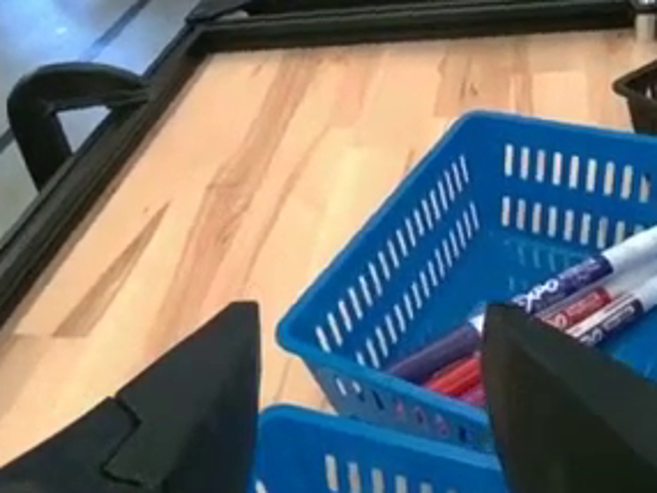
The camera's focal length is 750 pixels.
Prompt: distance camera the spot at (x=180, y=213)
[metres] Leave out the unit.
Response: 0.405

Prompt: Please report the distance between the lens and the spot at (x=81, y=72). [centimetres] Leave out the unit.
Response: 47.1

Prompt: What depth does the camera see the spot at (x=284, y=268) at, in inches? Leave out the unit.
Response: 14.0

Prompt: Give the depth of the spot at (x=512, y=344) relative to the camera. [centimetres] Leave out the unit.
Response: 9.5

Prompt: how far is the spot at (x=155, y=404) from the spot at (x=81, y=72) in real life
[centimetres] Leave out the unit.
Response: 44.1

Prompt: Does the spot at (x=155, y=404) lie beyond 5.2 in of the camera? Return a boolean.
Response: False

